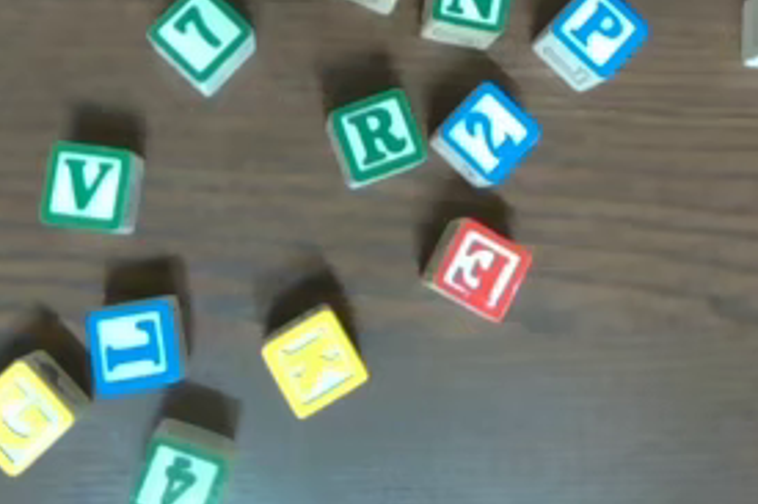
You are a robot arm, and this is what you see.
[request] Which arrow key, right or left, moves a cursor on this image from the yellow cube near column 307, row 353 toward the yellow-faced cube near column 15, row 417?
[reply] left
[request] In this photo, which edge of the yellow-faced cube near column 15, row 417 faces toward the green cube near column 376, row 141: right or left?
[reply] right
